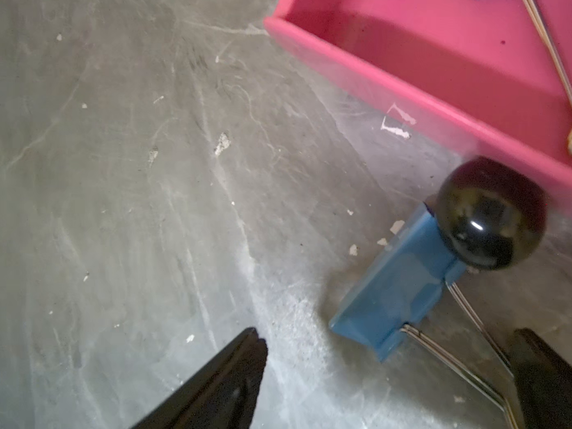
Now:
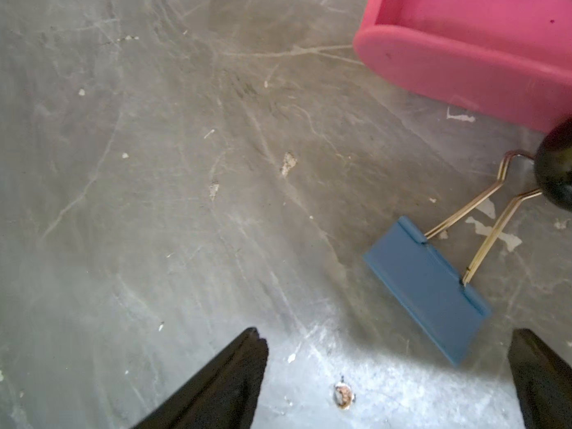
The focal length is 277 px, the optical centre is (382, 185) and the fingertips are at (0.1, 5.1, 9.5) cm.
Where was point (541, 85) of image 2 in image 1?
[439, 119]
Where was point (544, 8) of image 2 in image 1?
[497, 26]
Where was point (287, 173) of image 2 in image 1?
[219, 154]
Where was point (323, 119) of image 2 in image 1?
[262, 105]
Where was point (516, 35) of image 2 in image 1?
[462, 51]
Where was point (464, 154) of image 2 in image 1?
[390, 170]
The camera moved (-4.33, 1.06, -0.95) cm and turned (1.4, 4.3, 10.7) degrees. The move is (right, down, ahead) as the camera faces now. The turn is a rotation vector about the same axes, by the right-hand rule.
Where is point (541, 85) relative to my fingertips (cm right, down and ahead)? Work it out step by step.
Same point in image 1: (439, 119)
Lens distortion: small
Without the rotation = (439, 119) rotated by (-1.4, -4.3, -10.7) degrees = (405, 119)
Disparity in x = 405 - 541 = -136 px
Pixels from centre = 405 - 382 = 23 px
Depth = (focal length * move right - pixels from centre * move ahead) / disparity = (277 * (-4.33) - 23 * (-0.95)) / (-136) = (-1199.41 - (-21.85)) / (-136) = -1177.56 / (-136) = 8.7 cm
Right of the camera ~ 5.0 cm
Down from the camera ~ -2.9 cm
Offset = (right, down, depth) - fingertips = (5.0, -2.9, 8.7) - (0.1, 5.1, 9.5) = (4.9, -8.0, -0.8) cm
Between the fingers? no
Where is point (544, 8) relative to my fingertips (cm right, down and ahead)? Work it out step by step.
Same point in image 1: (497, 26)
Lens distortion: small
Without the rotation = (497, 26) rotated by (-1.4, -4.3, -10.7) degrees = (443, 23)
Disparity in x = 443 - 544 = -101 px
Pixels from centre = 443 - 382 = 61 px
Depth = (focal length * move right - pixels from centre * move ahead) / disparity = (277 * (-4.33) - 61 * (-0.95)) / (-101) = (-1199.41 - (-57.95)) / (-101) = -1141.46 / (-101) = 11.3 cm
Right of the camera ~ 6.6 cm
Down from the camera ~ -6.7 cm
Offset = (right, down, depth) - fingertips = (6.6, -6.7, 11.3) - (0.1, 5.1, 9.5) = (6.5, -11.8, 1.8) cm
Between the fingers? no
